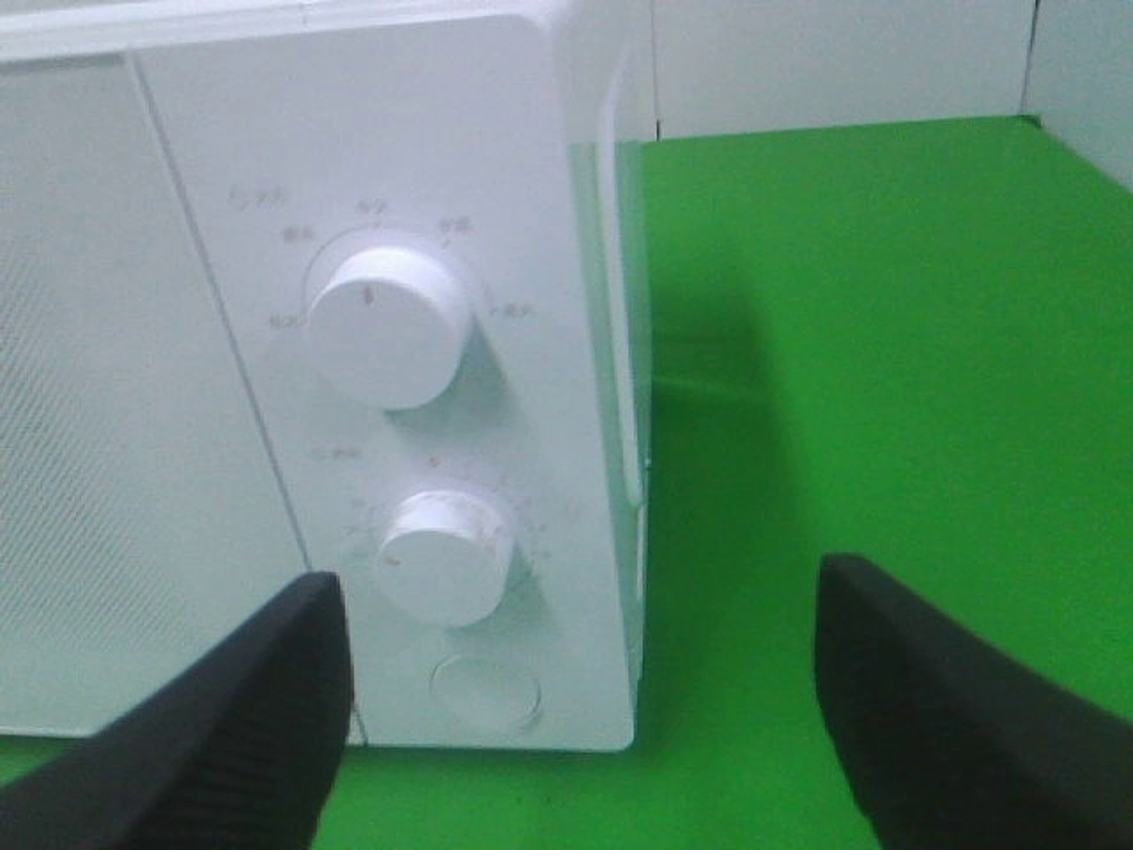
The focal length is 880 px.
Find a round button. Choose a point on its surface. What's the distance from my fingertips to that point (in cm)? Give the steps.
Where the fingertips would meet: pixel (568, 621), depth ≈ 12.0 cm
Round button: pixel (392, 317), depth ≈ 20.5 cm
Ahead = object depth - fingertip depth = 20.5 - 12.0 = 8.5 cm
Right of the fingertips ≈ -4.1 cm
Down from the fingertips ≈ -4.8 cm
Total distance = √(ahead² + right² + down²) = √(8.5² + (-4.1)² + (-4.8)²) = 10.6 cm
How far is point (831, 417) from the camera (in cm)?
49.5
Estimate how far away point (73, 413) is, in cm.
25.1
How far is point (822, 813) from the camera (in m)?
0.290
